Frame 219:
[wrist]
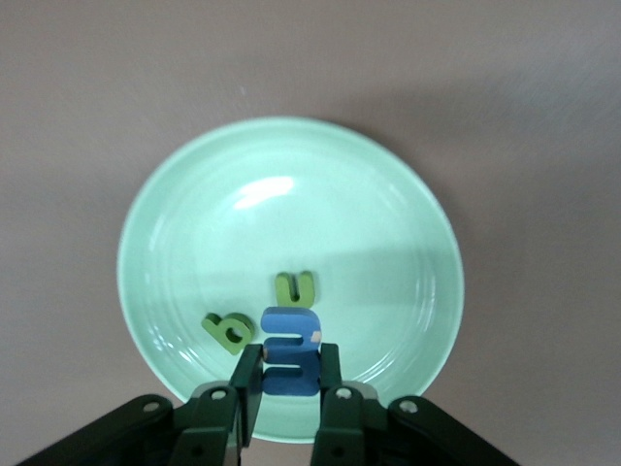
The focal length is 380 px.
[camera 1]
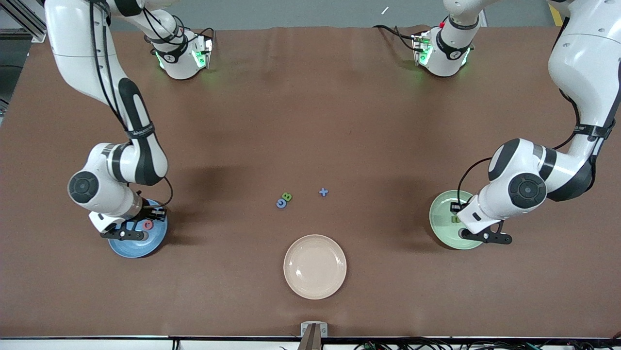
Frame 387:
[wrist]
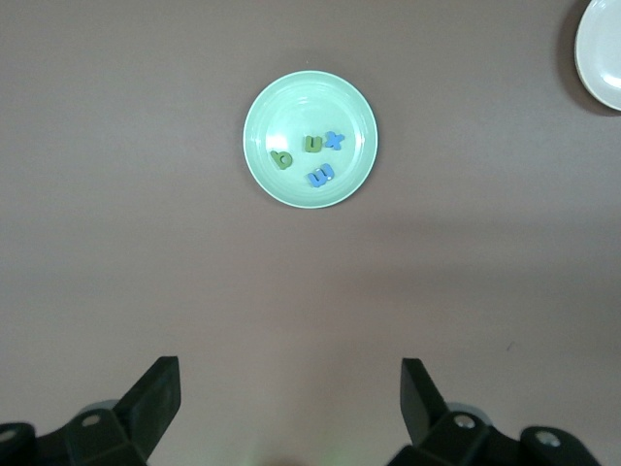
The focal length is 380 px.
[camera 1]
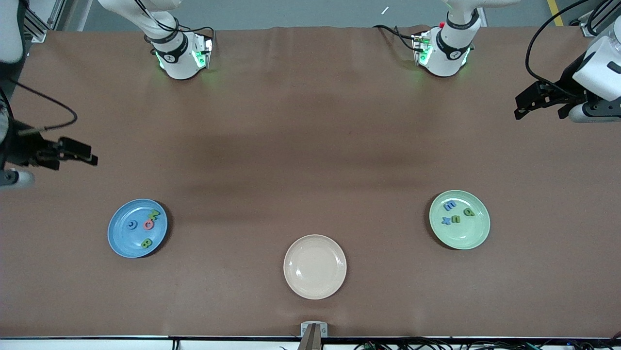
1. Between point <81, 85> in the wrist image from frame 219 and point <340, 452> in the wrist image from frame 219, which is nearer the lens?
Point <340, 452> in the wrist image from frame 219
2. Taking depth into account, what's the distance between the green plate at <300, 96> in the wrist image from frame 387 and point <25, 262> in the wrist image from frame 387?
52.4cm
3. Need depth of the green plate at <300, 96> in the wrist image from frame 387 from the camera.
56.3cm
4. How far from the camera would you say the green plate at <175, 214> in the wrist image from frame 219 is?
22.5cm
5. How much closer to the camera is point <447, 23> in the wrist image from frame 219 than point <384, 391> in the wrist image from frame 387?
45.5cm
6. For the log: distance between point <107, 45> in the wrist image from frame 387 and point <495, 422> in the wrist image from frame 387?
88.7cm
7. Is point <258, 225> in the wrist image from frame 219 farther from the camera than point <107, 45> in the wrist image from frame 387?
No
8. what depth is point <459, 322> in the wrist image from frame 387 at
62.9cm
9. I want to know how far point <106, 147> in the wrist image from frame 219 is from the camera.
23.0cm
